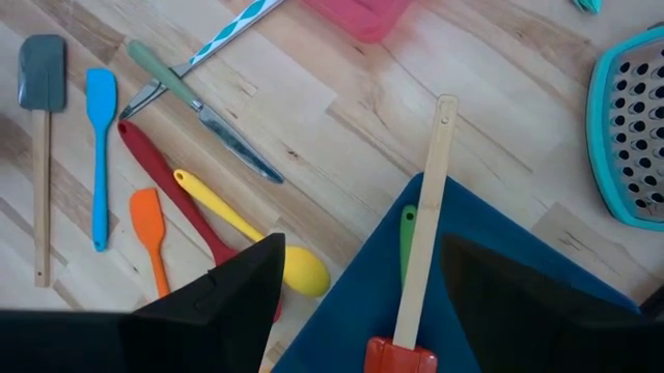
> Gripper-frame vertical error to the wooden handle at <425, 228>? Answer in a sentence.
Go 6.3cm down.
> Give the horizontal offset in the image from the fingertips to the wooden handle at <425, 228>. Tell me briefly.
Best guess: 6.1cm to the right.
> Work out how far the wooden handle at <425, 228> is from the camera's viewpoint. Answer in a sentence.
That's 25.5cm.
